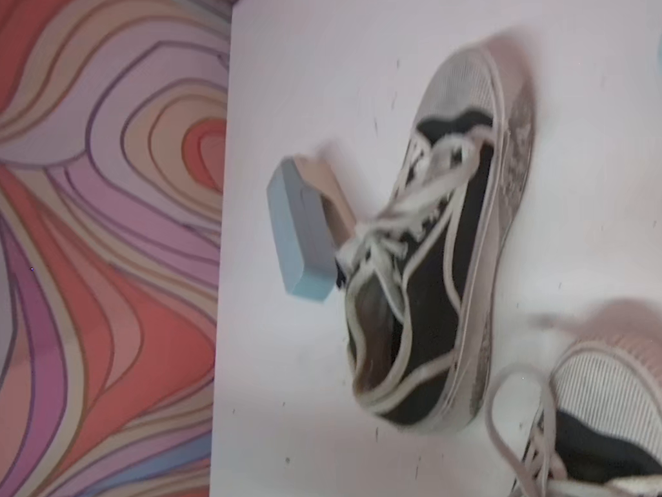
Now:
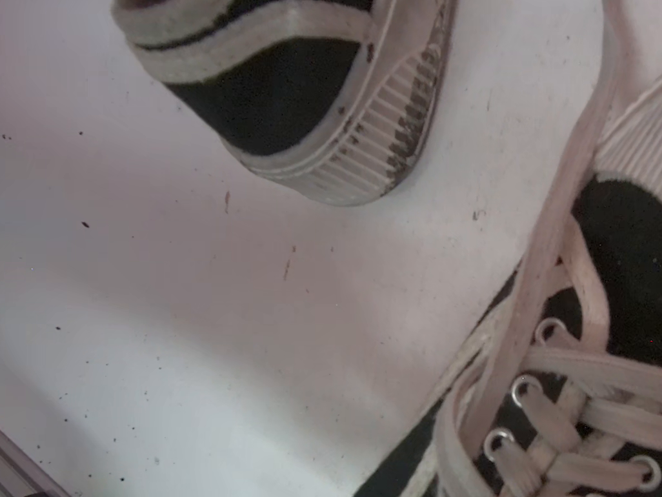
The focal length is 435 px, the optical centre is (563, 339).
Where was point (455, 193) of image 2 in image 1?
[508, 416]
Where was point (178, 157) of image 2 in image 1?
[345, 413]
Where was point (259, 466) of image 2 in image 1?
out of view
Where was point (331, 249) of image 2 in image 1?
[443, 457]
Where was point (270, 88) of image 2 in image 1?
[414, 399]
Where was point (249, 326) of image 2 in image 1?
out of view
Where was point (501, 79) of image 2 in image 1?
[523, 352]
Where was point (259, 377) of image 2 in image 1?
out of view
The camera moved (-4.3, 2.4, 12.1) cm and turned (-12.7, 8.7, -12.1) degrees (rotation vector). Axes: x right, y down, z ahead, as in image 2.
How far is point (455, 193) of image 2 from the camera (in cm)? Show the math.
Same point in image 1: (508, 416)
Lens distortion: small, but non-square pixels can throw off triangulation
Depth by eye ≈ 17.3 cm
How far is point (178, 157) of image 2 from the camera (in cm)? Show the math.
Same point in image 1: (345, 413)
Lens distortion: small, but non-square pixels can throw off triangulation
Depth by eye ≈ 24.3 cm
